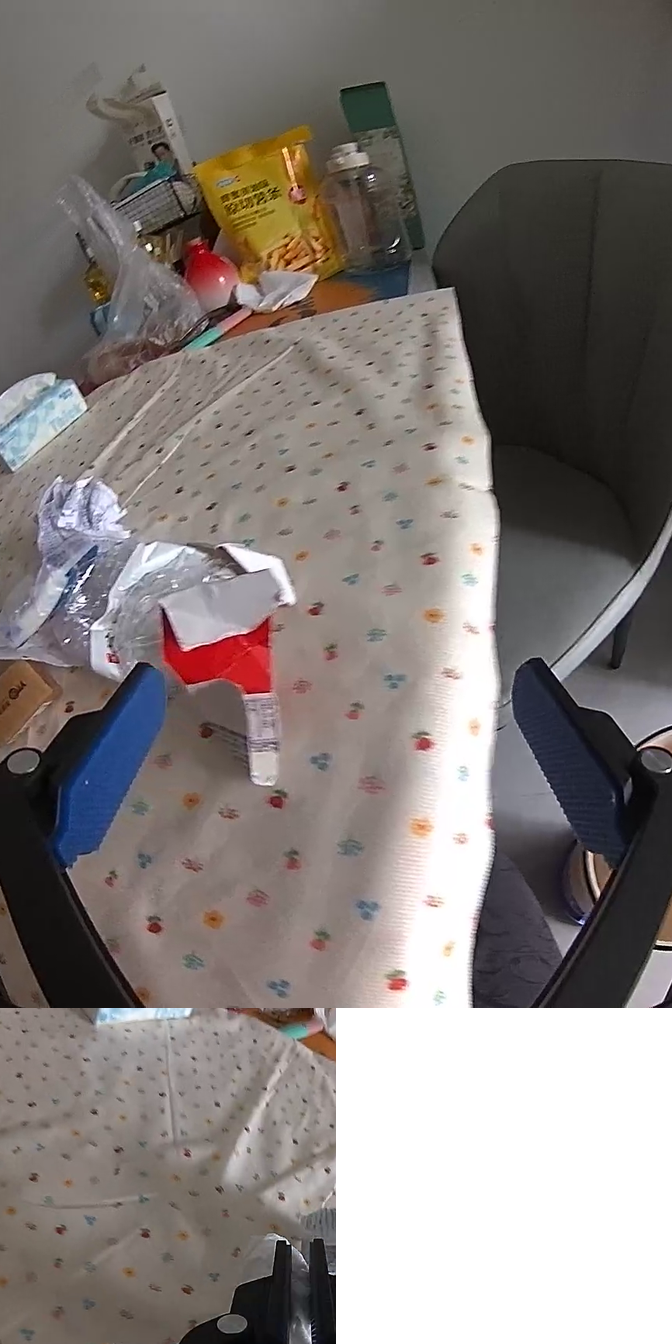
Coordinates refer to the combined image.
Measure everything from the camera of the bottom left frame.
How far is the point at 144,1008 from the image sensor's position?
1.404ft

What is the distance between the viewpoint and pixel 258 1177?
30.9cm

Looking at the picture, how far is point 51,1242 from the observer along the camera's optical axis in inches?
9.11

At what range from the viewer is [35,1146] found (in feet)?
0.913

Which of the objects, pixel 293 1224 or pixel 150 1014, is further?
pixel 150 1014

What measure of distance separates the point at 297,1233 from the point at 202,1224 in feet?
0.248

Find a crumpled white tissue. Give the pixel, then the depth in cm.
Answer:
(301, 1340), 10.3 cm

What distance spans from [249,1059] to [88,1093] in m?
0.221

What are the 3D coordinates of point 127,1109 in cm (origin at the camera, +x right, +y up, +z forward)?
(-3.8, 5.8, 33.1)

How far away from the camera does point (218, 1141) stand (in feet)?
1.078

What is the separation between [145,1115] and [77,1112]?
62mm

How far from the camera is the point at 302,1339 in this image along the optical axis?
4.06 inches

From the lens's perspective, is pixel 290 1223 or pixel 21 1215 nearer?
pixel 21 1215

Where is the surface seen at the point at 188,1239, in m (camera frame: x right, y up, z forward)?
(0.013, -0.042, 0.255)

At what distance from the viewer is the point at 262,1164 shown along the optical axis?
1.058 feet

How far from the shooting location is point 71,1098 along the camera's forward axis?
1.058 feet

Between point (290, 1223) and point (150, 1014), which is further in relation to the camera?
point (150, 1014)

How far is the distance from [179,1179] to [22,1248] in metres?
0.129
